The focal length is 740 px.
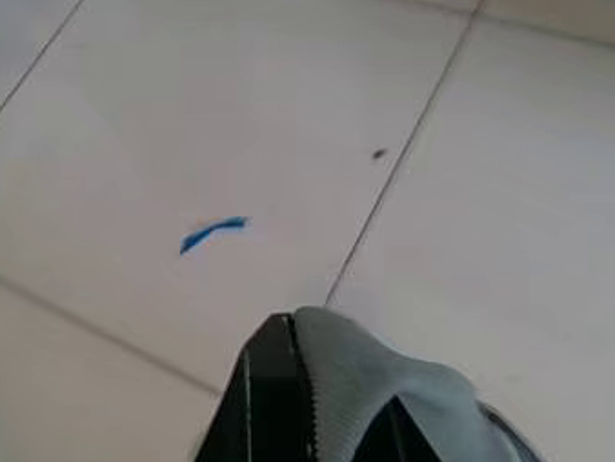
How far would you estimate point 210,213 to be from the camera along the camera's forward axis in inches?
35.37

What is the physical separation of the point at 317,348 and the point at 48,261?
869mm

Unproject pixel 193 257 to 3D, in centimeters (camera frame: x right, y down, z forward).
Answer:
(-13.6, 3.1, 87.8)

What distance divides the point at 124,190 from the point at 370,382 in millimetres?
872

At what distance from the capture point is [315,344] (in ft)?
0.296

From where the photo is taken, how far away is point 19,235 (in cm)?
91.9

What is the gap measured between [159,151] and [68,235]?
0.156 m

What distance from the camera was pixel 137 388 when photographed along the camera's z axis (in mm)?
824

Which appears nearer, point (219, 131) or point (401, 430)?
point (401, 430)

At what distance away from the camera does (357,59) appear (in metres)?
0.948

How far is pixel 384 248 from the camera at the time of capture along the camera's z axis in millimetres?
824

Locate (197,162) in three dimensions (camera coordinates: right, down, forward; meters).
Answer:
(-0.138, -0.086, 0.918)

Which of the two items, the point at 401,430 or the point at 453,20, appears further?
the point at 453,20

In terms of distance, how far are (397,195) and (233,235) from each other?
0.197 metres

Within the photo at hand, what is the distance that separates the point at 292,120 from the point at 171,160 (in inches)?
6.25

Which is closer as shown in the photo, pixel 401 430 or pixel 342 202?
pixel 401 430

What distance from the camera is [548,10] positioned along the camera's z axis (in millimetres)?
918

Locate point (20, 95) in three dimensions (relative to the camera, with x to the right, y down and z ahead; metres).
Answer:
(-0.403, -0.192, 1.013)

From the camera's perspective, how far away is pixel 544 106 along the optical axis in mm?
862

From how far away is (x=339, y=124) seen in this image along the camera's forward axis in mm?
916

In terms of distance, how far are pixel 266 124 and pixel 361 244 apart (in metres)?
0.206
